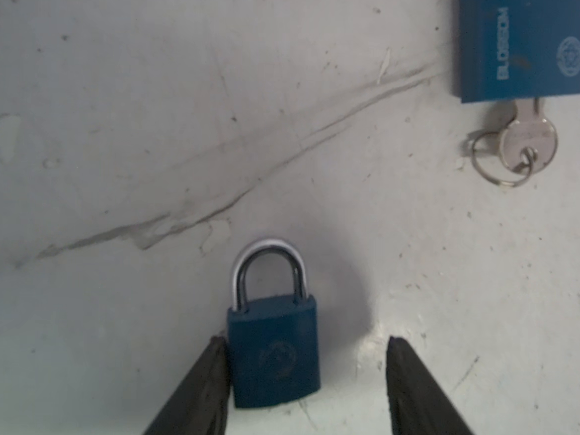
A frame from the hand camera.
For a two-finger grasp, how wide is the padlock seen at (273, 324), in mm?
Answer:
24 millimeters
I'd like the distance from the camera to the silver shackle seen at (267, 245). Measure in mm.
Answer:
96 millimeters
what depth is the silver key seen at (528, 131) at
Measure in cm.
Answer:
10.1 centimeters
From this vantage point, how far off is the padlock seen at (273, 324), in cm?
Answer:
8.9 centimeters
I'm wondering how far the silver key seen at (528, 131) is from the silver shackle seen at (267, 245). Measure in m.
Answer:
0.084 meters
